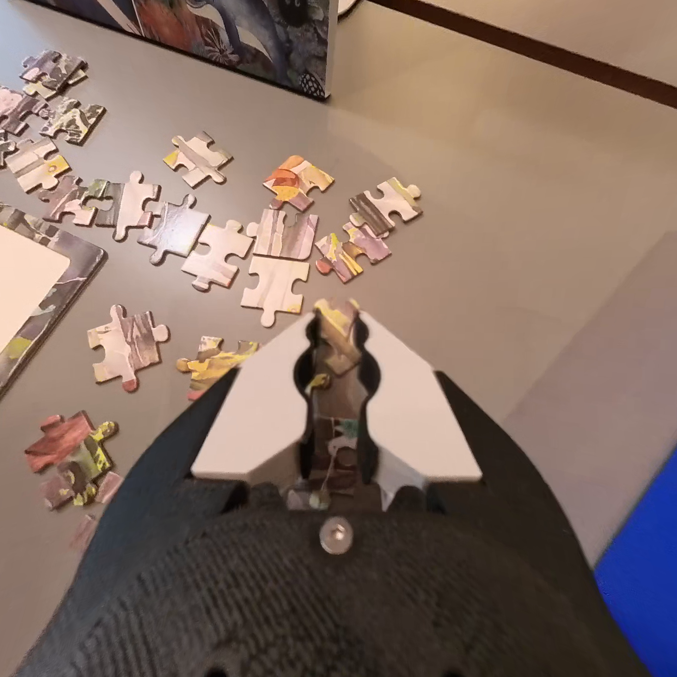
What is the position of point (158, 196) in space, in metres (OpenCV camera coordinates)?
(-0.113, -0.090, 0.179)

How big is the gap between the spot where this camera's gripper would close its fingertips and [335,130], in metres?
0.131

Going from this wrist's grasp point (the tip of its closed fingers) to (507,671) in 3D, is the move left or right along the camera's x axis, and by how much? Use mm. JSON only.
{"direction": "right", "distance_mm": 22}

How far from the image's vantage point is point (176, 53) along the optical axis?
0.211 metres

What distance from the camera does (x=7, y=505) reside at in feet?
0.439

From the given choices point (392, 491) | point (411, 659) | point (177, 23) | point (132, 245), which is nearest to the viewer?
point (411, 659)

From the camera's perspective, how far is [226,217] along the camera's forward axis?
0.175 metres

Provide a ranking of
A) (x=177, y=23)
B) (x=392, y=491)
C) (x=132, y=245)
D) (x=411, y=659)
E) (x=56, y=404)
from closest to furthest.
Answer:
(x=411, y=659), (x=392, y=491), (x=56, y=404), (x=132, y=245), (x=177, y=23)

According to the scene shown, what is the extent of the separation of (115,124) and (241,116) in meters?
0.087

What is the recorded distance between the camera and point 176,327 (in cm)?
15.7

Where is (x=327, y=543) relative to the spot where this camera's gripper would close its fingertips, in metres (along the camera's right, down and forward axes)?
(-0.002, 0.051, -0.103)

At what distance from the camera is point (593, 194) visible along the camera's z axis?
0.174 meters

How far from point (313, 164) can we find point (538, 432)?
201mm

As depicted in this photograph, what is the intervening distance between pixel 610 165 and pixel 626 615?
0.232m

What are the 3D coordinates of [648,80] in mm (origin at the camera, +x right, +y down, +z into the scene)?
(215, -179, 197)

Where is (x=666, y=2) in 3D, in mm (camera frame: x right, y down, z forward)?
(250, -256, 217)

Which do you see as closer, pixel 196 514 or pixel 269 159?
pixel 196 514

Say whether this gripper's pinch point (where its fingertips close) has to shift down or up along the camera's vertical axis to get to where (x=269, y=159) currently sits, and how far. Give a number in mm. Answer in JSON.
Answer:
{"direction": "up", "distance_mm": 103}

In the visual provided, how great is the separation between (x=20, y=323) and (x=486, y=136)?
0.988ft

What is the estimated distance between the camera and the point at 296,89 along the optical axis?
0.200 metres

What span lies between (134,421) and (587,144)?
0.316 meters

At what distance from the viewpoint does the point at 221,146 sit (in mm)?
189

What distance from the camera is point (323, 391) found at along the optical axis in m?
0.146

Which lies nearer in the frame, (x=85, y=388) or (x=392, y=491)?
(x=392, y=491)

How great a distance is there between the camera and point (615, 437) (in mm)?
138

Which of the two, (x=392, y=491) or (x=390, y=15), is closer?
(x=392, y=491)

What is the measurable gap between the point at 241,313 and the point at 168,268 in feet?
0.176
